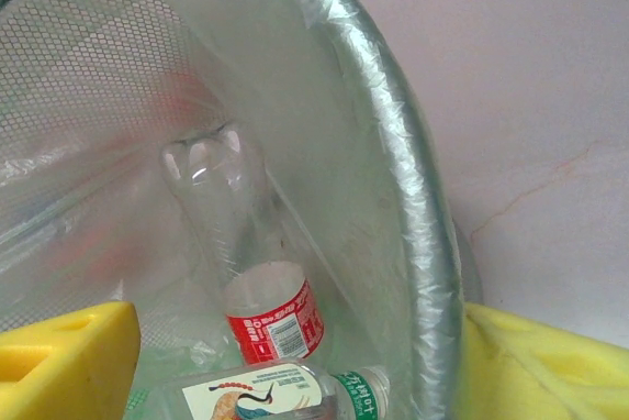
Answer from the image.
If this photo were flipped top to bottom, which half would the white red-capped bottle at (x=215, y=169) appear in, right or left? left
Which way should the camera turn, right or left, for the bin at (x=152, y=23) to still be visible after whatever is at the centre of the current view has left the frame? left
